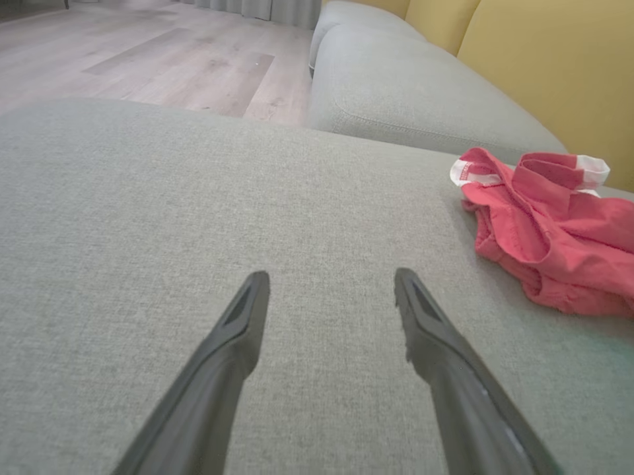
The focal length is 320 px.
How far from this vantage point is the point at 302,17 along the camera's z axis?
3.283 meters

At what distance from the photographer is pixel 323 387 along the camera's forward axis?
0.160m

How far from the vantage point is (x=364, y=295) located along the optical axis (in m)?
0.205

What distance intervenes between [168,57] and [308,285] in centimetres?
205.3

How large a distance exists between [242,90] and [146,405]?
1.680m

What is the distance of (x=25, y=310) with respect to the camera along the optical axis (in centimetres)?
16.8

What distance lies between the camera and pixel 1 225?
0.210 metres

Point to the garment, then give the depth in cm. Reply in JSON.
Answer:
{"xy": [576, 243], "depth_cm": 21.0}

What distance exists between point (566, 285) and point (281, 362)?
193 mm

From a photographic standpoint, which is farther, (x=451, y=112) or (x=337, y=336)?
(x=451, y=112)

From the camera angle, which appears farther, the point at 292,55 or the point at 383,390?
the point at 292,55

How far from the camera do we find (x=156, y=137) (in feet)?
1.071

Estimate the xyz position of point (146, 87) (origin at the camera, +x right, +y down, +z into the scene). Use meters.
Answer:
(-0.728, -0.645, 1.420)

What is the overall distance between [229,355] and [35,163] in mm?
298

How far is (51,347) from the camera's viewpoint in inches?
6.17

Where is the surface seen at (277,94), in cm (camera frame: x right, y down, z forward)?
(-19.3, -70.8, 163.4)

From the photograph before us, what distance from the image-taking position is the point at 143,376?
153 millimetres

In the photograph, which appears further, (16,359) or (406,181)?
(406,181)

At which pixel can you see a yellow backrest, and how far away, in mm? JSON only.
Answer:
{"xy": [601, 80], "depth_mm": 682}
